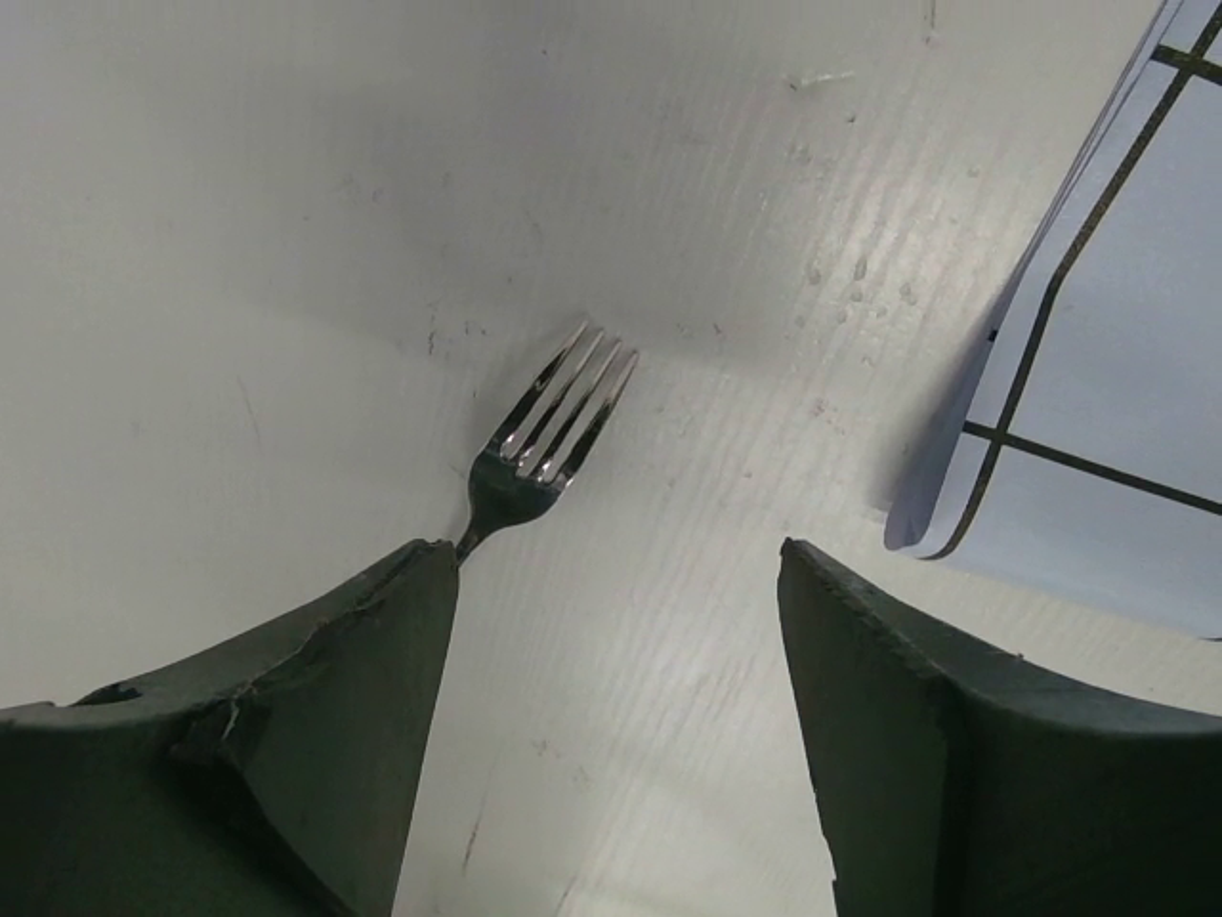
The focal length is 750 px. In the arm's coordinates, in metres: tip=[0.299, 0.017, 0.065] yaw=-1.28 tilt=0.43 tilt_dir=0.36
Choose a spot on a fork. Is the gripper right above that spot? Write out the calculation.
Fork: pixel (541, 444)
Where the gripper would land: (622, 449)
Error right in the picture: about -0.020 m
Error up in the picture: about 0.004 m
Picture right, in the arm's axes = (cos(yaw), sin(yaw)) = (cos(-1.28), sin(-1.28)) = (0.287, -0.958)
Picture up, in the arm's axes = (-sin(yaw), cos(yaw)) = (0.958, 0.287)
Move = error right * picture right + error up * picture up = -0.020 * (0.287, -0.958) + 0.004 * (0.958, 0.287) = (-0.002, 0.020) m
New position = tip + move = (0.299, 0.017) + (-0.002, 0.020) = (0.297, 0.037) m
Length of the move = sqrt((-0.002)^2 + 0.020^2) = 0.02010 m
Lined up (within 0.02 m)? 0.02010 >= 0.02, so no
